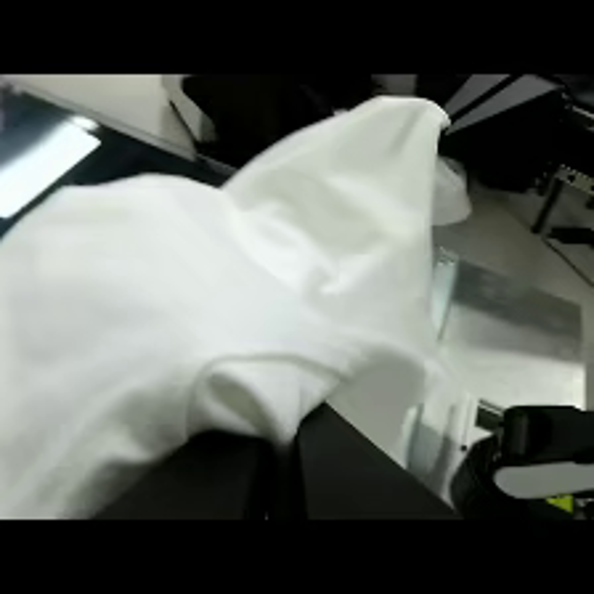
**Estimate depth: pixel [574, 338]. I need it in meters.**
Pixel [574, 338] is at a depth of 1.110 meters.

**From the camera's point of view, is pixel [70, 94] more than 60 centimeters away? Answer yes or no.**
Yes.

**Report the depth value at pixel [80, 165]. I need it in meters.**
The distance between the lens and pixel [80, 165] is 1.134 meters.

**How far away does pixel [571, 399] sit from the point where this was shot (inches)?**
From the viewpoint of this photo, pixel [571, 399] is 39.5 inches away.

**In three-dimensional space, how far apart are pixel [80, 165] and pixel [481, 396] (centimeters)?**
Between pixel [80, 165] and pixel [481, 396], the distance is 78.3 centimeters.

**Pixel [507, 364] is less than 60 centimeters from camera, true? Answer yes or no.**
No.

